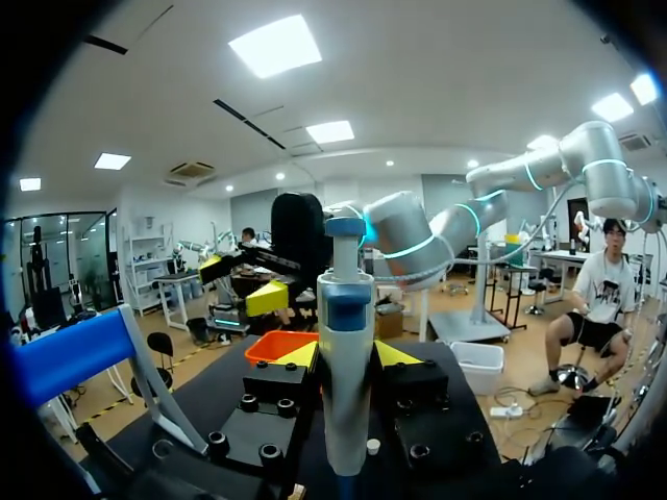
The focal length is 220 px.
### Give me the depth of the pipette at (x=344, y=359). I need it in m. Answer in a sentence.
It's about 0.09 m away.

### How much farther away does the spot at (x=498, y=245) sit than the spot at (x=317, y=208), in m? Tell me briefly.
Estimated 3.88 m.

### Any idea how far the spot at (x=273, y=119) is from the pipette at (x=344, y=359), in m? Tell me briefly.
approx 2.94 m

### At what distance from the camera does the spot at (x=267, y=316) appear, in m? Tell me briefly.
Estimated at 2.84 m.

### Find the distance between the spot at (x=294, y=413) and the camera. I need it in m. Tell me briefly.
0.06 m from the camera.

### Let me know the depth of the spot at (x=446, y=147). I need it in m. Tell me briefly.
Close to 3.22 m.

